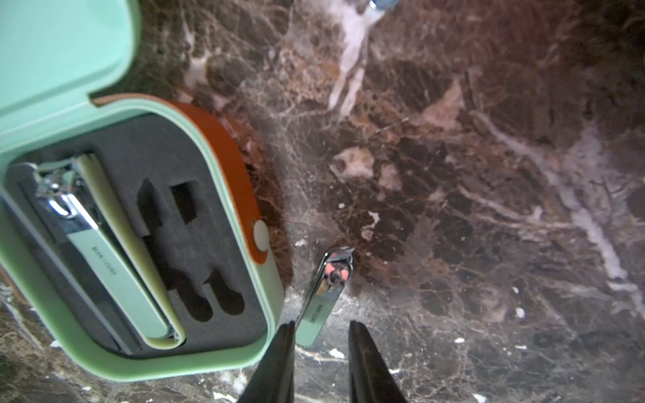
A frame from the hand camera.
how far left-right is the large nail clipper at column 115, row 276 relative to the hand
Give it in meters. Leave out the unit. Use signs: + is left.
Answer:
0.085
Ignoring left-right and up-down, how far ahead of the fingers along the tool axis is the large nail clipper at column 115, row 276? Give it in meters. Leave out the unit.
Answer:
0.008
In the wrist cam, what up/down offset separates the end effector's pointing axis from the small nail clipper at column 324, row 297? Give it in meters. Leave out the unit. Use signs: + is up.
Answer:
0.010
The gripper must shift which way to line up with the mint green case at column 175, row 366, left or right?
Answer:
left
Forward distance along the tool axis, fingertips to the small nail clipper at column 324, row 297? Give it in meters. Leave out the unit.
Answer:
0.010
Should the gripper go up or down in the onboard camera view so it's aimed squarely at the mint green case?
Answer:
down
